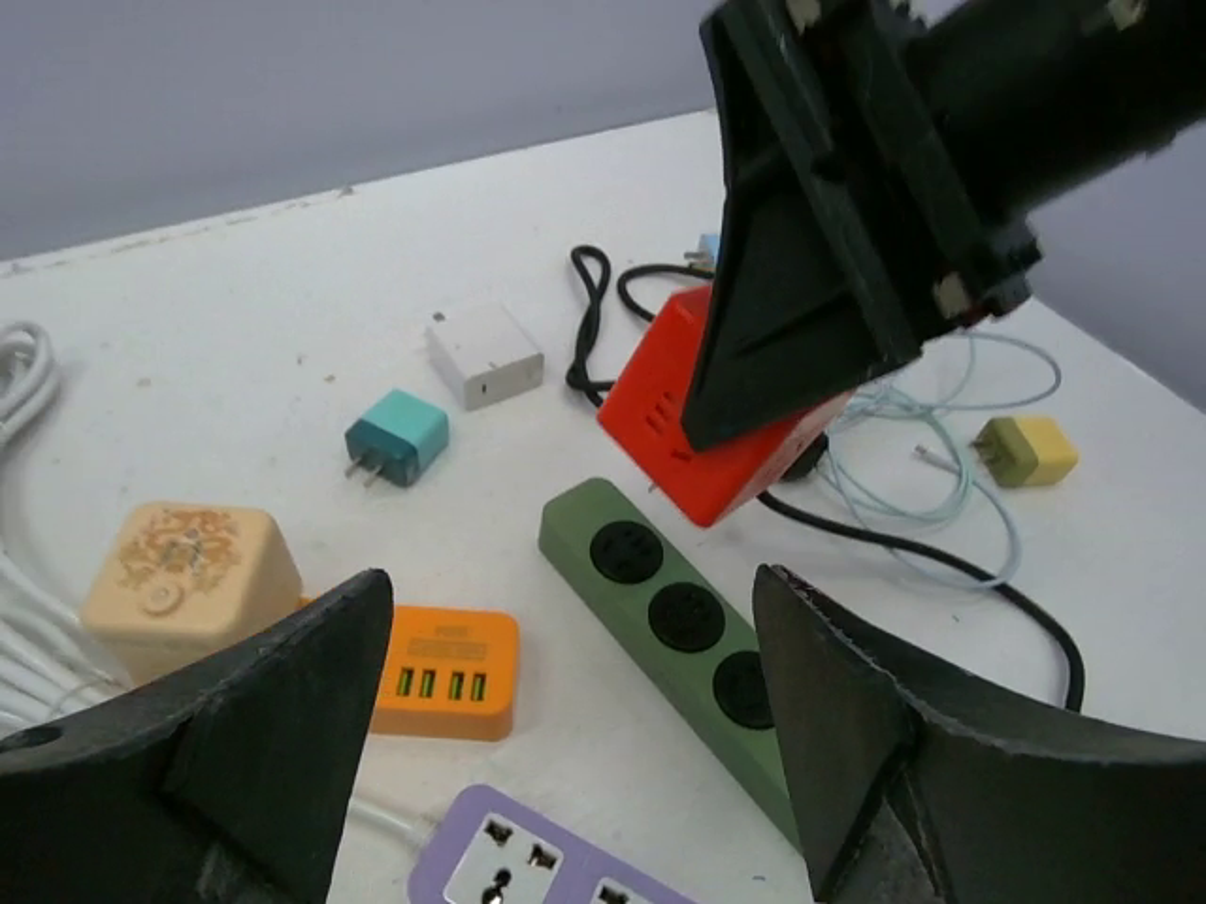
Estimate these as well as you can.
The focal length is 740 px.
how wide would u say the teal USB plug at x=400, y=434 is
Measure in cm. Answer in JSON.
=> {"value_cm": 5}
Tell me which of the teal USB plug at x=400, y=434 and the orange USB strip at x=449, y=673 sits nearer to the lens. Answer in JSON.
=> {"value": "orange USB strip"}
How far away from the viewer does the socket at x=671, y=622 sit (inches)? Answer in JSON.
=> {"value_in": 14}
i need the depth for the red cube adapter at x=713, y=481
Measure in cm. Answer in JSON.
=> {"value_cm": 24}
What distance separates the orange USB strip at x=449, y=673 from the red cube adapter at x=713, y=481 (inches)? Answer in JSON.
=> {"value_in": 6}
